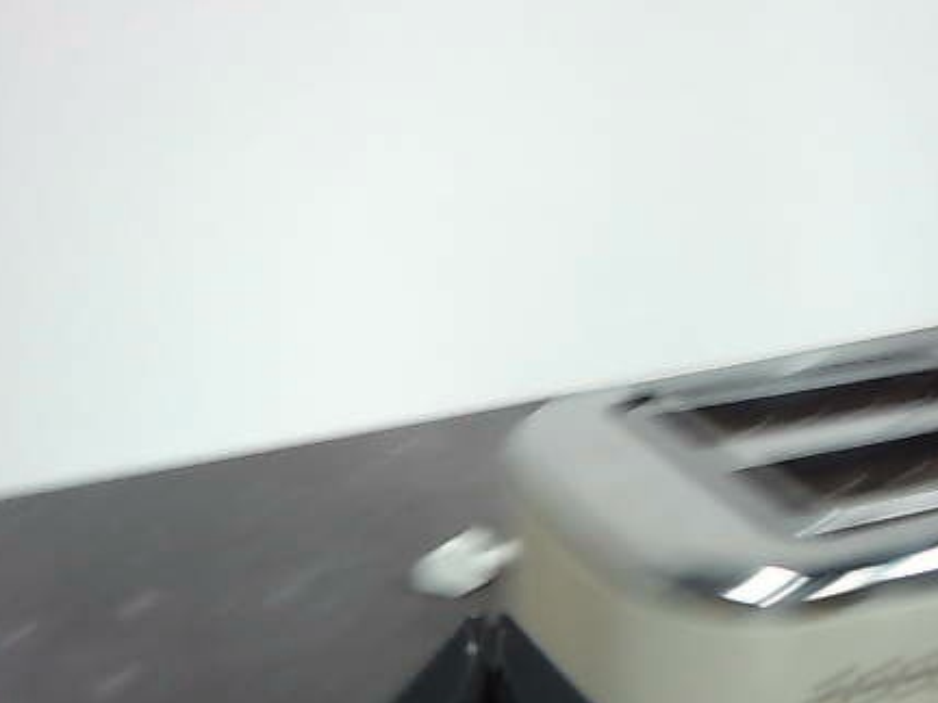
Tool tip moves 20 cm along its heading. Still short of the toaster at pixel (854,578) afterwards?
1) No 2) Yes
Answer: 1
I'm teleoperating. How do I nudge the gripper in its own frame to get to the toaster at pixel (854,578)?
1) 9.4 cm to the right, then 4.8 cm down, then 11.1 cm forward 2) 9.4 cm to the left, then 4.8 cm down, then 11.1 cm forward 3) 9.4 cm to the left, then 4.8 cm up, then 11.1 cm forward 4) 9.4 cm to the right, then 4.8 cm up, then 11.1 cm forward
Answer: 1
